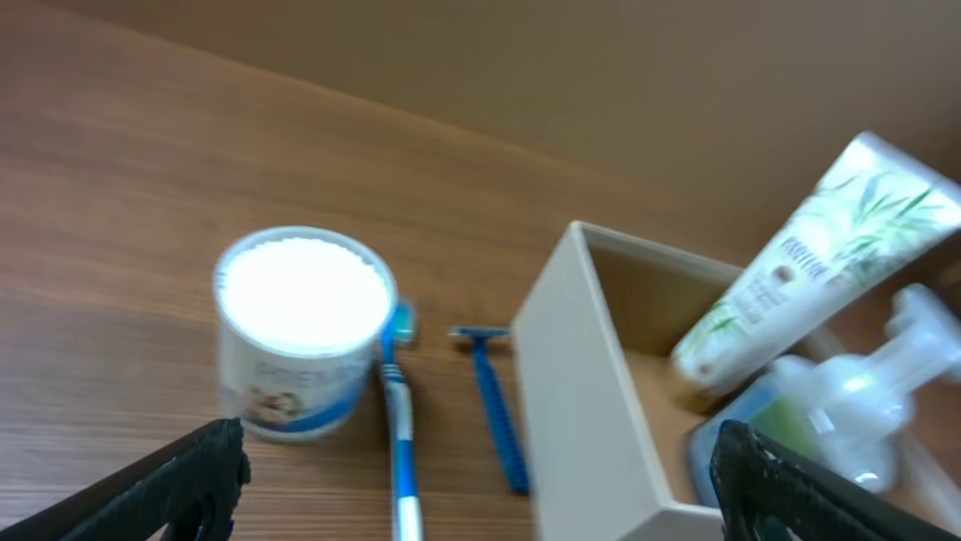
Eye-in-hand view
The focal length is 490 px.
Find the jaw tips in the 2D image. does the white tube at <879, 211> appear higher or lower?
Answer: higher
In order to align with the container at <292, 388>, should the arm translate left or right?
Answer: left
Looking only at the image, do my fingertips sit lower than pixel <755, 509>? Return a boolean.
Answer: false
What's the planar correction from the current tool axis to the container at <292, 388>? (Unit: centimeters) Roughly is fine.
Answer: 9 cm to the left and 7 cm down
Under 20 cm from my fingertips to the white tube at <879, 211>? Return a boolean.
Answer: false
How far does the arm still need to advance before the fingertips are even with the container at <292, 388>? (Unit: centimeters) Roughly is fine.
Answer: 10 cm
